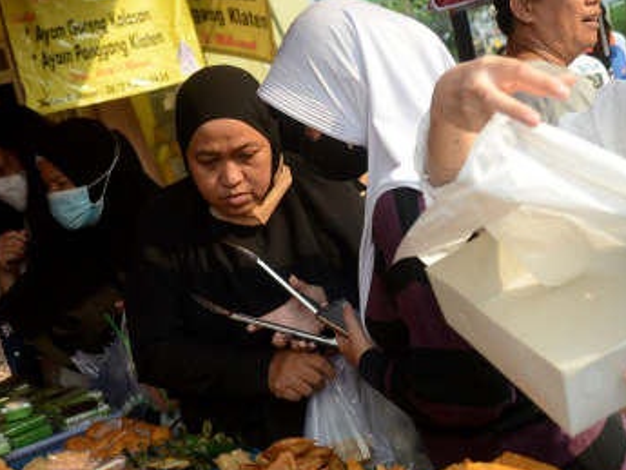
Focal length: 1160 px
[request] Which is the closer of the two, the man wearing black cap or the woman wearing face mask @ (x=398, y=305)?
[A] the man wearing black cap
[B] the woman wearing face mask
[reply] [B]
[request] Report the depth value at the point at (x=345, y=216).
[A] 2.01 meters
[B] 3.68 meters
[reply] [A]
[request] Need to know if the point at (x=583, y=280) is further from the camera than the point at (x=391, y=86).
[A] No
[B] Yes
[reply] [A]
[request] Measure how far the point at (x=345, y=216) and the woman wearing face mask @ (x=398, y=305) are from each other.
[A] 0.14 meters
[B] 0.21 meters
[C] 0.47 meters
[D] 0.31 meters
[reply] [C]
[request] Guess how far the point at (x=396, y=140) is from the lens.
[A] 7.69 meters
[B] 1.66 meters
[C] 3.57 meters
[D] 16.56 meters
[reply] [B]
